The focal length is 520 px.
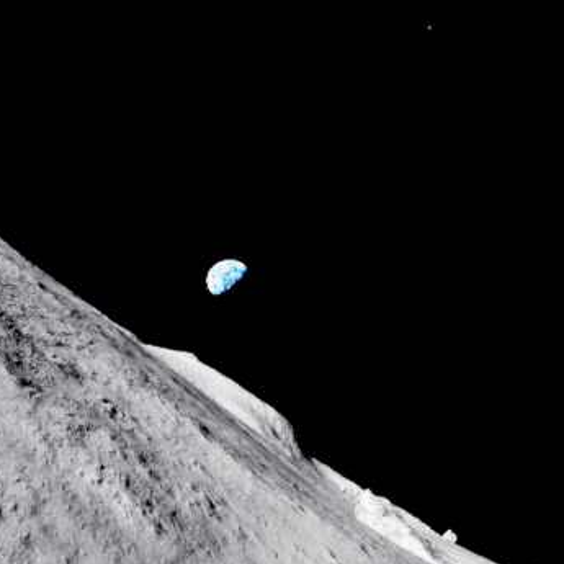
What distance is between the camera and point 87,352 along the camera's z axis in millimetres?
37222

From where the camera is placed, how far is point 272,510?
26711 millimetres

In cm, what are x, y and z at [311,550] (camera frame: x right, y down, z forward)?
(146, 1318, 2388)

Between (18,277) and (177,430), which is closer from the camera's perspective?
(177,430)

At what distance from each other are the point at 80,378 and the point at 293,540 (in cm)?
1420

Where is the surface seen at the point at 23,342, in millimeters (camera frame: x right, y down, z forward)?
(-13632, 3289, 26380)

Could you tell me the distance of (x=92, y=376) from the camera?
29942 millimetres

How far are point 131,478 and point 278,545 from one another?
7749 mm

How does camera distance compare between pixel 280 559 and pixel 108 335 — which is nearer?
pixel 280 559

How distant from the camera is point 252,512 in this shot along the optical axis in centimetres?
2390

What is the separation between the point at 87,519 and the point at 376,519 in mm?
62920

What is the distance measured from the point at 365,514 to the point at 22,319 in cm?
5602

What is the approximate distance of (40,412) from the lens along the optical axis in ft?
59.9

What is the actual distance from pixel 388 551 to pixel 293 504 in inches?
404

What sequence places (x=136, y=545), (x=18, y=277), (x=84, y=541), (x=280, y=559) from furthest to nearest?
(x=18, y=277) → (x=280, y=559) → (x=136, y=545) → (x=84, y=541)

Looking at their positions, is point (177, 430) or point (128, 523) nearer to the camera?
point (128, 523)

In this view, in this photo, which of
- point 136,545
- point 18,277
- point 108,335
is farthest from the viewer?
point 108,335

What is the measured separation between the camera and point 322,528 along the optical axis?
99.3 ft

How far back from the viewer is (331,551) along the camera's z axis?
2581 centimetres

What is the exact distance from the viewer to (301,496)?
3875cm

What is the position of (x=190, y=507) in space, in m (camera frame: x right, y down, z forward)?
(-3.59, 8.91, 19.09)

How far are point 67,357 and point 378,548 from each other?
1002 inches

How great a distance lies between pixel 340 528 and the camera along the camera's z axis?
3428 cm
